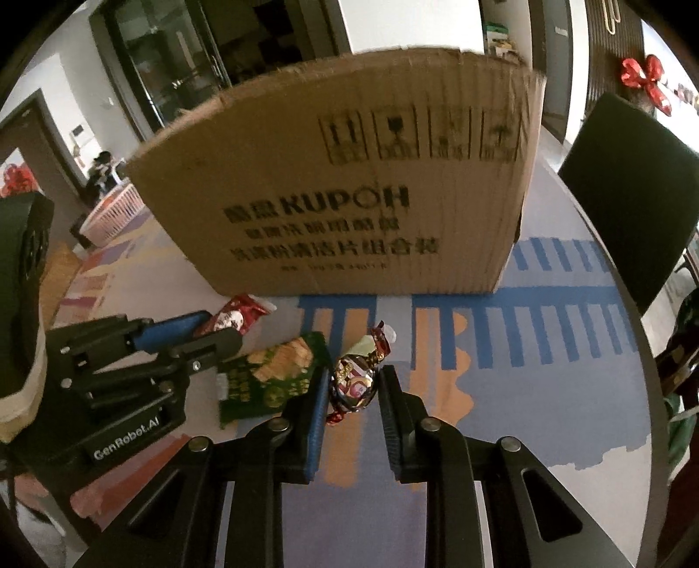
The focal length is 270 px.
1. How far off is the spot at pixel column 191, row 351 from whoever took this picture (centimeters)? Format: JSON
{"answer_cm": 11.5}
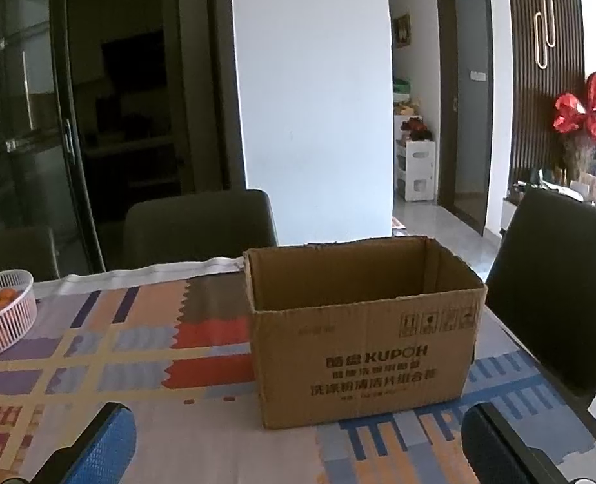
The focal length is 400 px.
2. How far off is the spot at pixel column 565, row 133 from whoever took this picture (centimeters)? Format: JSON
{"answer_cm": 223.0}
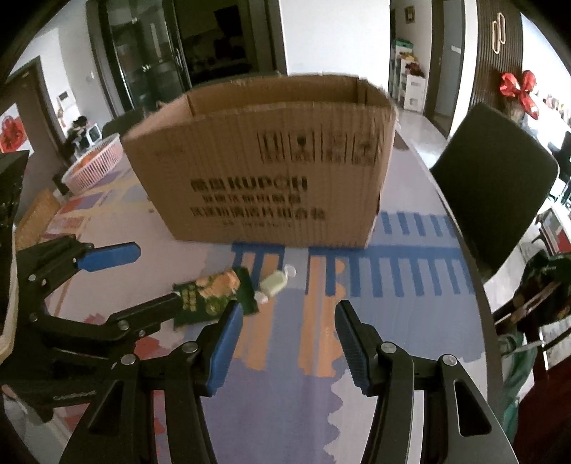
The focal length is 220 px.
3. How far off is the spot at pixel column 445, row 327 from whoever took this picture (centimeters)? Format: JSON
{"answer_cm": 16.3}
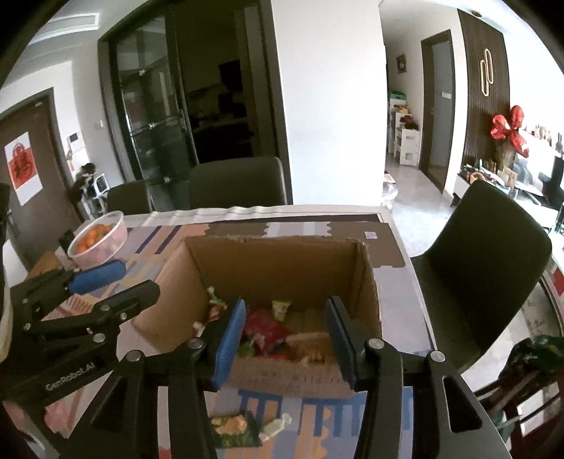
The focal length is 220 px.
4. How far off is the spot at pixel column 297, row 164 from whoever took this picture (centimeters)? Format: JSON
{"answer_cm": 127.8}
